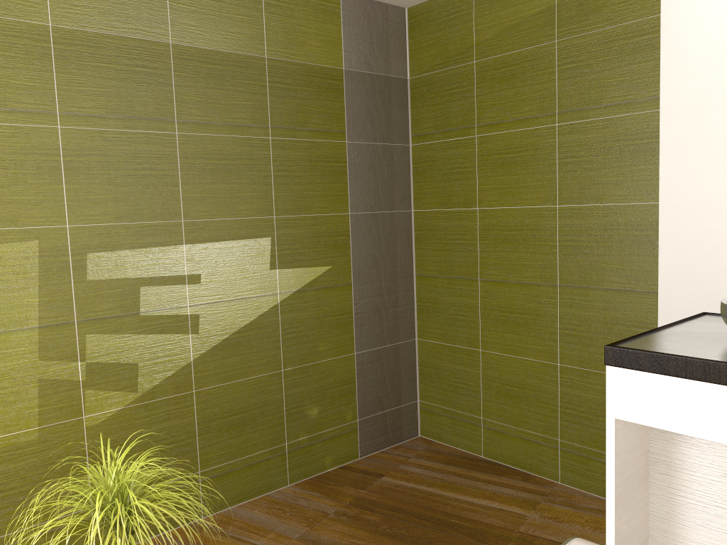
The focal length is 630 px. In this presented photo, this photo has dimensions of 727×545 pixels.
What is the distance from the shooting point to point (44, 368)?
265 centimetres

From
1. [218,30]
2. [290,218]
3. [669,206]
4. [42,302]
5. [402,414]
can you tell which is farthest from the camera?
[402,414]

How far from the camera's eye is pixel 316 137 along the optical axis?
3514 millimetres

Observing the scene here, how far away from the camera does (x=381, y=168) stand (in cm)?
385

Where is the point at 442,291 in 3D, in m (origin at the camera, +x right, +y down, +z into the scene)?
(0.49, 0.12, 3.92)

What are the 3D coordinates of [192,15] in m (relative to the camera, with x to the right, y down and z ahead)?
(-0.82, -1.22, 3.00)

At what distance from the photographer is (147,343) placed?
9.64 ft

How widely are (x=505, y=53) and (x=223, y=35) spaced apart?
1.49 meters

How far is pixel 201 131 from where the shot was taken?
3.06m

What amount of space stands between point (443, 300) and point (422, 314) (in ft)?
0.70

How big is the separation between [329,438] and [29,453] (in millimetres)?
1607

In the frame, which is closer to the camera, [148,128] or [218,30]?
[148,128]

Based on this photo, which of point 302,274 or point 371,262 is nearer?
point 302,274

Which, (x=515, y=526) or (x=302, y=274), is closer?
(x=515, y=526)

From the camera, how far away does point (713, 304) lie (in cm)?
274

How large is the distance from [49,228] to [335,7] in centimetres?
198

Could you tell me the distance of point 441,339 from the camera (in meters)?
3.97

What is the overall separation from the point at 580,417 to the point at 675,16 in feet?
6.43

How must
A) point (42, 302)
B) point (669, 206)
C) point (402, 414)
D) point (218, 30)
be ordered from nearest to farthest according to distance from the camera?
1. point (42, 302)
2. point (669, 206)
3. point (218, 30)
4. point (402, 414)

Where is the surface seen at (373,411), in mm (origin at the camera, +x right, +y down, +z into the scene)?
(59, 865, 3905)

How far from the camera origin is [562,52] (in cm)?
316

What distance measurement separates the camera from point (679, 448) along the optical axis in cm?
177

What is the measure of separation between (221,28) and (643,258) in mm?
2317
